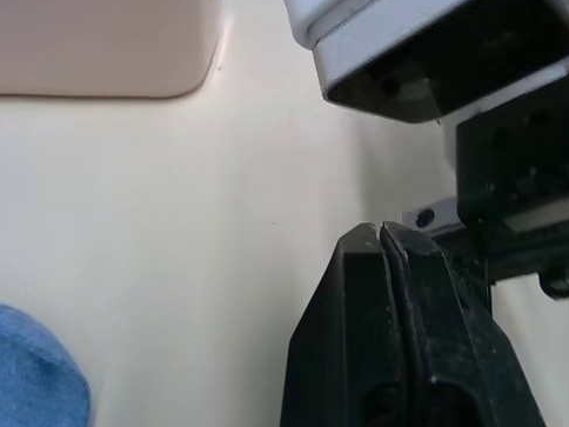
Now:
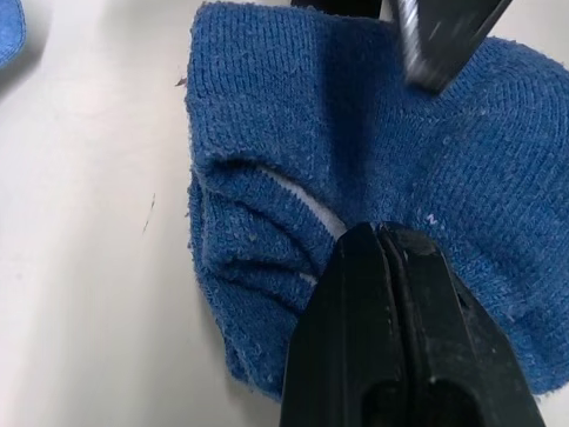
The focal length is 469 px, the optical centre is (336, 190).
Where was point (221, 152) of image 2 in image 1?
out of view
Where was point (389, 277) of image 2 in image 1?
on the gripper
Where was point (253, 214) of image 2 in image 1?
out of view
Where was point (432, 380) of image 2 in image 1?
on the gripper
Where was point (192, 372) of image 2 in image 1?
out of view
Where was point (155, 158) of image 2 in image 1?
out of view
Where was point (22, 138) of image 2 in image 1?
out of view
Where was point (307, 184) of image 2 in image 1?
out of view
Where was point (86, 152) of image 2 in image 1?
out of view
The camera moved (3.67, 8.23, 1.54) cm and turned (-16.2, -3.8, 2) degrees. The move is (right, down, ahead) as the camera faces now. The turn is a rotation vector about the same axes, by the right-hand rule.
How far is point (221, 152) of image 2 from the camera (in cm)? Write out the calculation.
In image 1: out of view, so can't triangulate
Depth by eye ≈ 8.5 cm
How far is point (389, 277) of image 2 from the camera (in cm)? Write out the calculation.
In image 1: it moves with the camera, so can't triangulate
Depth by eye ≈ 7.8 cm
